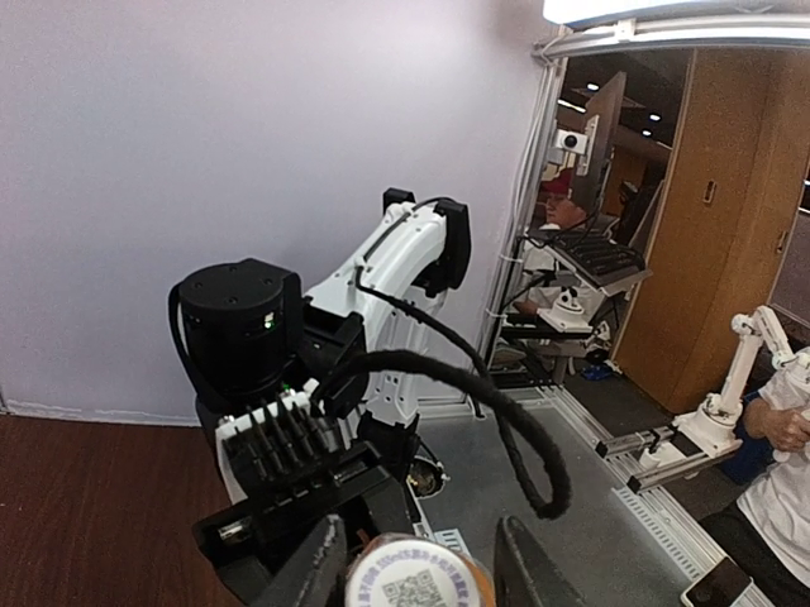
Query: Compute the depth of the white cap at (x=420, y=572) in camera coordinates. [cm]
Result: Approximately 7.6 centimetres.
